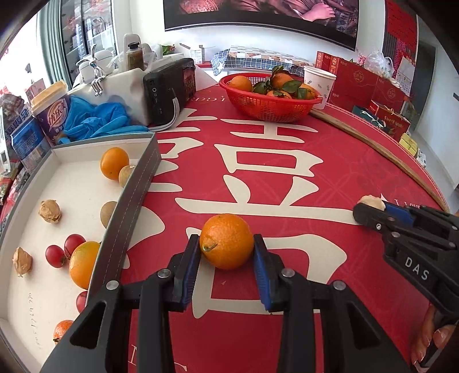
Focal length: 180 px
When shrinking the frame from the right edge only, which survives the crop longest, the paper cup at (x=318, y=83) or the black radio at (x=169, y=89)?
the black radio
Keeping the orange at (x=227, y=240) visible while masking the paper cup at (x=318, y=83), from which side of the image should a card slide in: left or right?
right
